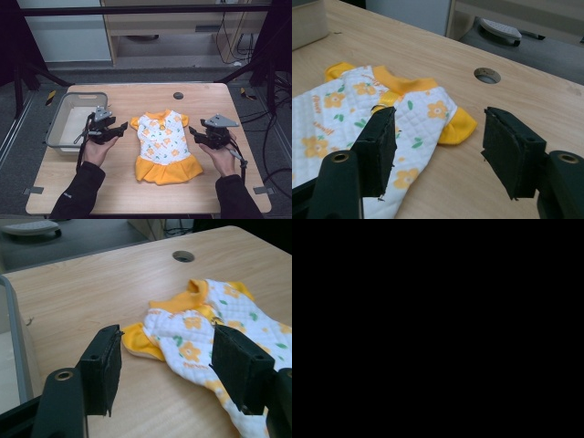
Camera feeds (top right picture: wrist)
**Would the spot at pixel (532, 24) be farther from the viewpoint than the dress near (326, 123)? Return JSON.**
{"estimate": true}

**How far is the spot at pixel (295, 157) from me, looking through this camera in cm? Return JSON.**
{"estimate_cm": 19}

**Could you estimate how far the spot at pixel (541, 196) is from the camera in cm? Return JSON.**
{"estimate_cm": 7}

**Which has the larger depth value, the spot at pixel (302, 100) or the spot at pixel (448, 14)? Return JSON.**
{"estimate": "spot at pixel (448, 14)"}

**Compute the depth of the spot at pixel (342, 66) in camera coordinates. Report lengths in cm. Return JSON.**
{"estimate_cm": 31}

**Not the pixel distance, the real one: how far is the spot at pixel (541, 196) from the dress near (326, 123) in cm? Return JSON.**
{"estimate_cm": 23}

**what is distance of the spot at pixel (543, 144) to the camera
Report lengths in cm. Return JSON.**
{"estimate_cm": 7}

